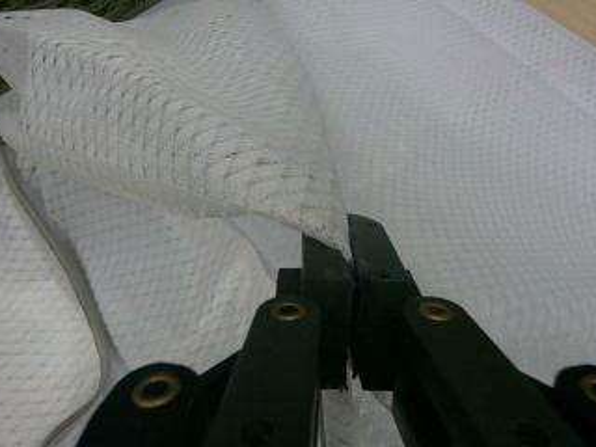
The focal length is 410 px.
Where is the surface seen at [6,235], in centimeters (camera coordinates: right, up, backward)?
(-16.3, -0.7, -22.8)

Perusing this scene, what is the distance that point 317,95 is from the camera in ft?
0.877

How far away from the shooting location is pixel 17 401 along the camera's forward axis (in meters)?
0.194

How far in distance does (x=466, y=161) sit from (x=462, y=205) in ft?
0.107

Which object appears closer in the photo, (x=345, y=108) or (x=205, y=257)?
(x=205, y=257)

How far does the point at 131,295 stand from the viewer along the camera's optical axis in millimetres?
212

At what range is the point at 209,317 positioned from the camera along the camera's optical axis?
203 millimetres

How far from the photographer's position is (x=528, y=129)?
266mm

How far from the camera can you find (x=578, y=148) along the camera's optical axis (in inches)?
10.28

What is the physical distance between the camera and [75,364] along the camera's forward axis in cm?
20.2

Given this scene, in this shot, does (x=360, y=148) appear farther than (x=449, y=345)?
Yes

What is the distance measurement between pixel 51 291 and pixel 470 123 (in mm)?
271

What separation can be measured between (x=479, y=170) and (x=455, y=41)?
108 mm

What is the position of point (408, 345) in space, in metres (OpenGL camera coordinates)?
(0.019, -0.021, -0.070)

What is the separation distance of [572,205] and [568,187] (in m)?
0.013

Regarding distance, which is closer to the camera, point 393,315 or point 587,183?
point 393,315

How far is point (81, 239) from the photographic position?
22.4 cm
